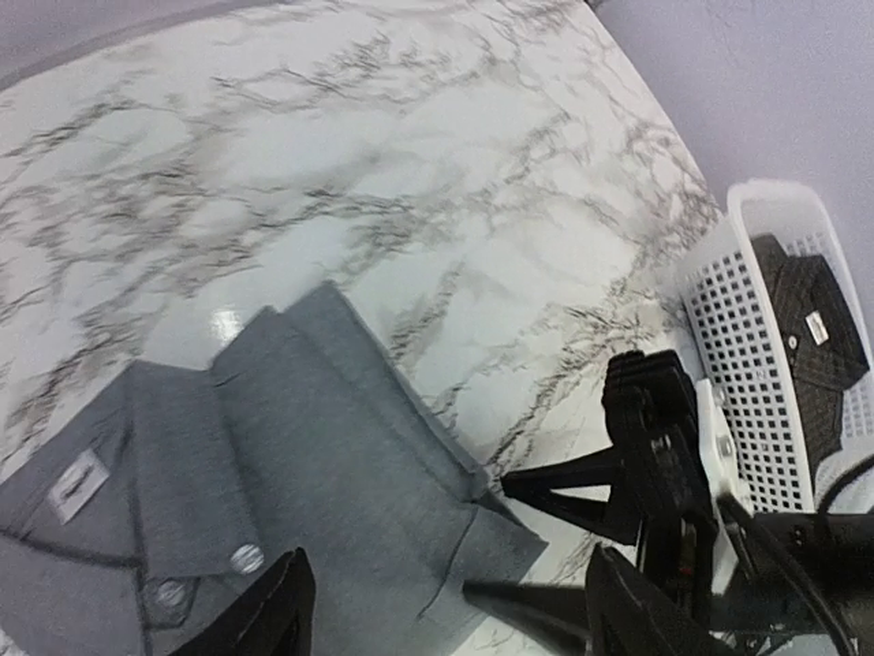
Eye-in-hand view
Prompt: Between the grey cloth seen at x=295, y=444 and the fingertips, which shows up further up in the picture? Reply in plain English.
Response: In the picture, the grey cloth seen at x=295, y=444 appears further up.

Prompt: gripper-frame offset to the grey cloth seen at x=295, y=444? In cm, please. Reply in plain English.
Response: It's 7.6cm left, 5.2cm down and 11.3cm forward.

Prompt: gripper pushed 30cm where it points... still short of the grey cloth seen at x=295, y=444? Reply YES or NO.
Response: NO

